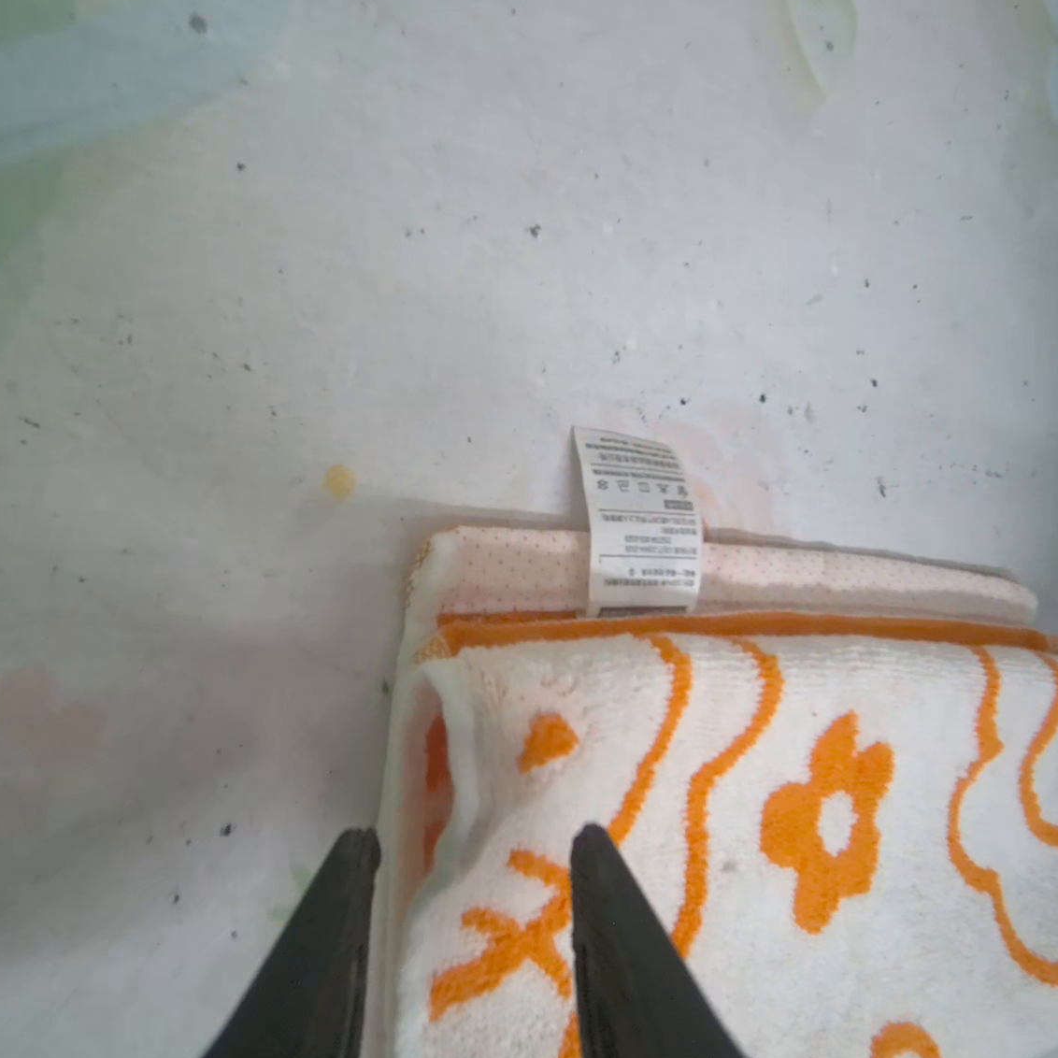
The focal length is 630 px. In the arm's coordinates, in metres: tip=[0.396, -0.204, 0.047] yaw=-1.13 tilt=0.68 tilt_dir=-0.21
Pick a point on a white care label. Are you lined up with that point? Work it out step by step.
White care label: at (637, 490)
Where the gripper would land if it went straight down: (435, 839)
Gap right in the image ≈ 0.055 m
Gap up in the image ≈ 0.058 m
Image right, in the arm's axes = (cos(yaw), sin(yaw)) = (cos(-1.13), sin(-1.13)) = (0.427, -0.904)
Image up, in the arm's axes = (-sin(yaw), cos(yaw)) = (0.904, 0.427)
Move = gap right · image right + gap up · image up = 0.055 · (0.427, -0.904) + 0.058 · (0.904, 0.427) = (0.076, -0.025) m
New position = tip + move = (0.396, -0.204) + (0.076, -0.025) = (0.472, -0.229) m
Length of the move = √(0.076² + (-0.025)²) = 0.080 m
Lined up (within 0.02 m)? 0.080 ≥ 0.02, so no
